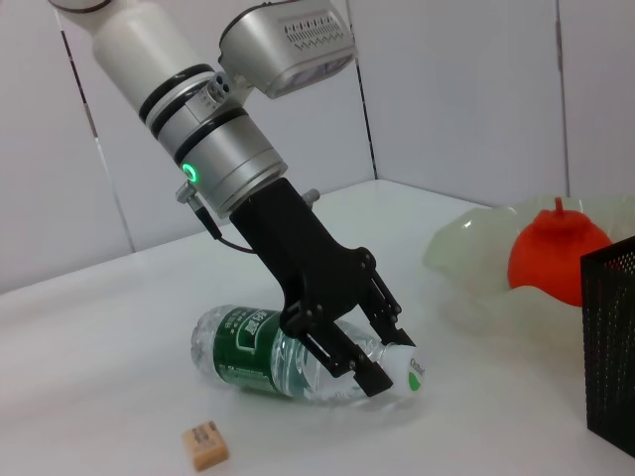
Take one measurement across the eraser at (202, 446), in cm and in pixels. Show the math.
Physical size: about 2.4 cm
Edge pixels: (188, 454), (222, 437)
Size in the image = sqrt((222 - 188)^2 + (454 - 437)^2) = 38 px
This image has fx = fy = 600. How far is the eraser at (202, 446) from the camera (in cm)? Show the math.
Depth = focal length * physical size / size in the image = 600 * 2.4 / 38 = 37.9 cm
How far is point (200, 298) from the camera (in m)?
0.657
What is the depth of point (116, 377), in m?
0.527
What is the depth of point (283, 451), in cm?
39.0
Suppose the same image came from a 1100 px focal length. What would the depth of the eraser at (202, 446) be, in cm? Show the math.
Depth = focal length * physical size / size in the image = 1100 * 2.4 / 38 = 69.5 cm
